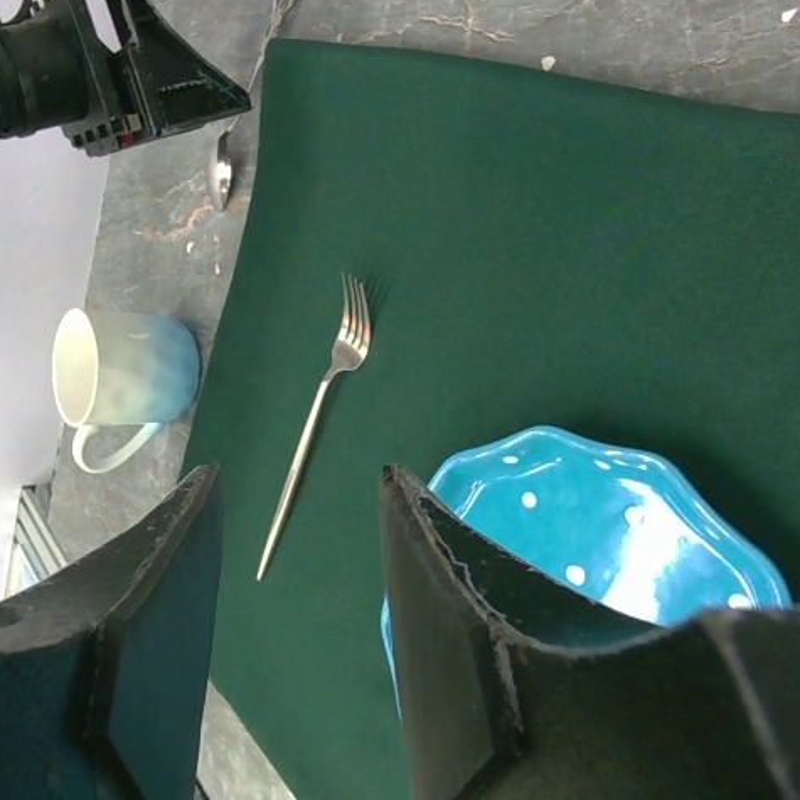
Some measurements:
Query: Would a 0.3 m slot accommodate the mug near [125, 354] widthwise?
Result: Yes.
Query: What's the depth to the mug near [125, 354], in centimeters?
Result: Approx. 52.8 cm.
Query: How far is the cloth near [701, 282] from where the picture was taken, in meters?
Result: Approx. 0.273 m.
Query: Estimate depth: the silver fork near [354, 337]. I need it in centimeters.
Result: Approx. 42.4 cm.
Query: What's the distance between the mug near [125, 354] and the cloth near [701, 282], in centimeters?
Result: Approx. 38.0 cm.
